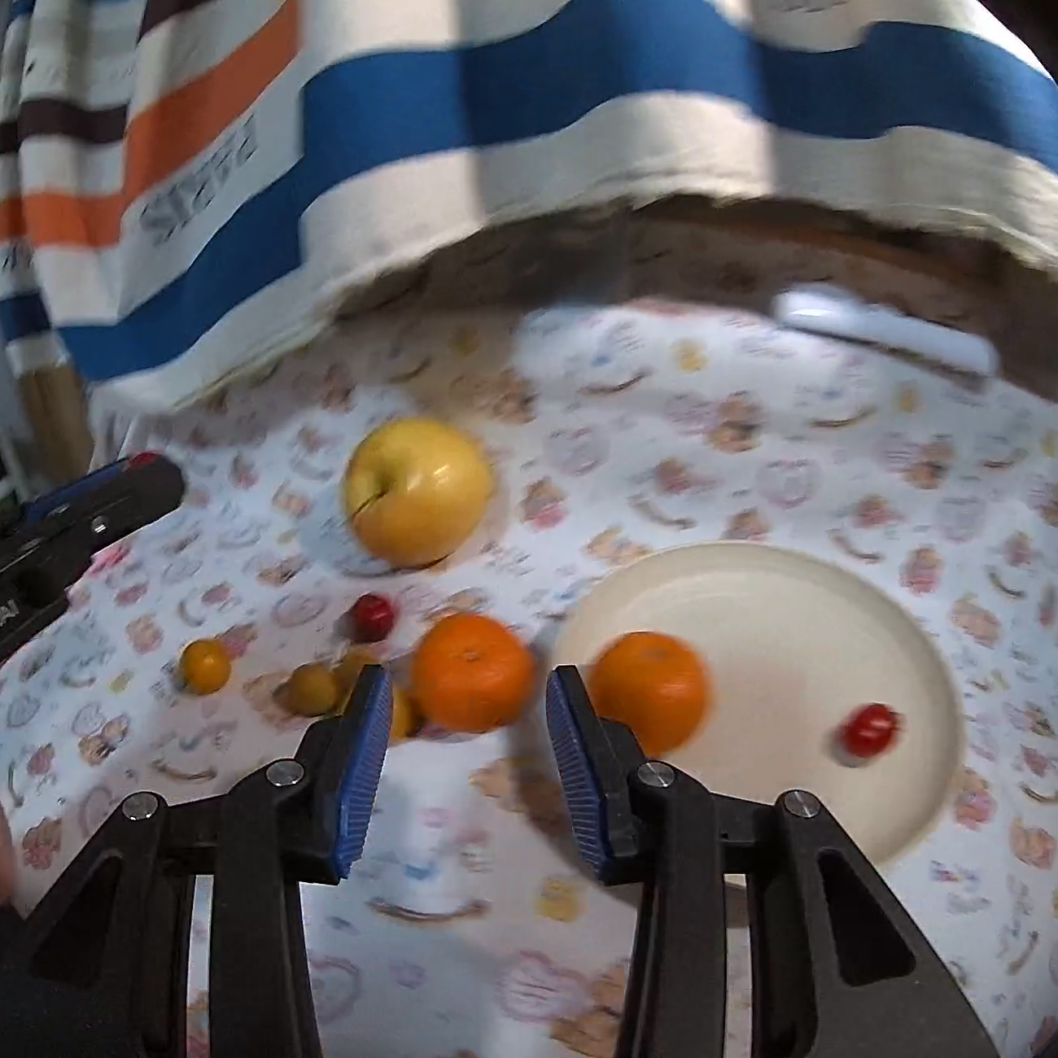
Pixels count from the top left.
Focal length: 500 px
Q1. Suppose a leash fixed at the camera lets a toy go as far as the yellow fruit at (420,483) at most. Could the toy get to the orange at (646,681)?
a: yes
b: no
A1. a

Q2. After a left-right flip of the image, is the orange at (646,681) to the right or left of the yellow fruit at (420,483)?
a: right
b: left
A2. b

Q3. Which would be the incorrect pick if the instruction was 'take the one on the right in this view', the yellow fruit at (420,483) or the orange at (646,681)?
a: the orange
b: the yellow fruit
A3. b

Q4. If I poke the striped towel at (207,170) on its right side, will it slide toward the centre of the photo?
a: yes
b: no
A4. b

Q5. Sliding the cherry tomato at (867,732) straight sideways out of the frame, which way is the longer trip, left or right?
a: left
b: right
A5. a

